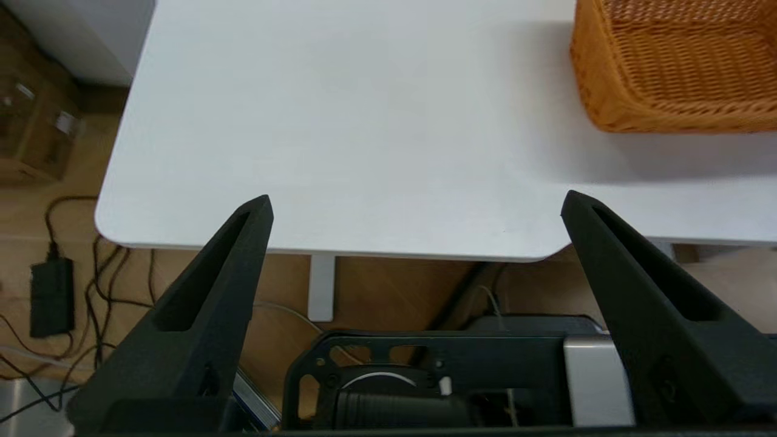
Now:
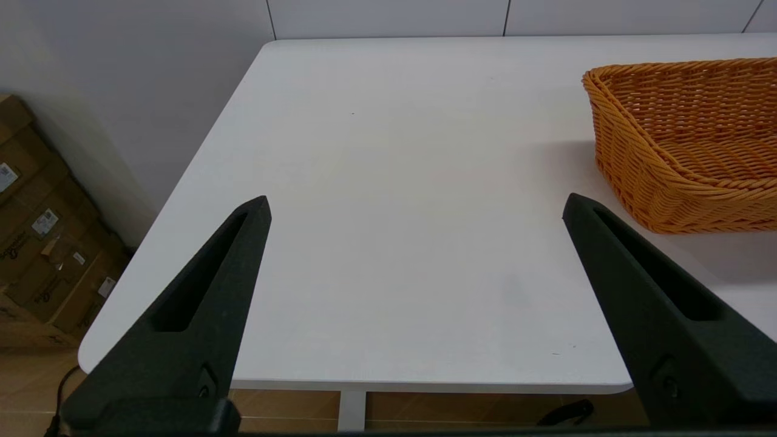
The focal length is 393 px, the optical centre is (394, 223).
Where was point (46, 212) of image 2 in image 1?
out of view
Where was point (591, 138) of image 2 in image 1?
[570, 22]
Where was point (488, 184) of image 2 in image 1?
[463, 67]
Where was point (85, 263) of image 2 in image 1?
[34, 96]
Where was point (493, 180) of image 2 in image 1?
[467, 63]
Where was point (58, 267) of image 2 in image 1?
[6, 101]
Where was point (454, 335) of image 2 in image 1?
[417, 215]
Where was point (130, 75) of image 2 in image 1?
out of view
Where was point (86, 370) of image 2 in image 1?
[111, 237]
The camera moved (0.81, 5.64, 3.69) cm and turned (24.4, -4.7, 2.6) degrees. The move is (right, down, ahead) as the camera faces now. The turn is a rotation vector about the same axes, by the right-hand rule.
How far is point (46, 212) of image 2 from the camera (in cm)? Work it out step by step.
Same point in image 1: out of view, so can't triangulate
Depth: about 89.7 cm
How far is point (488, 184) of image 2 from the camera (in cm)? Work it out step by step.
Same point in image 1: (463, 67)
Lens distortion: small
With the camera's turn undone = (463, 67) rotated by (-24.4, 4.7, -2.6) degrees = (488, 237)
Shift in y = 237 - 184 = 53 px
Pixels from centre = 237 - 223 = 14 px
Depth = (focal length * move down - pixels from centre * move ahead) / shift = (393 * 5.64 - 14 * 3.69) / 53 = (2216.52 - 51.66) / 53 = 2164.86 / 53 = 40.8 cm
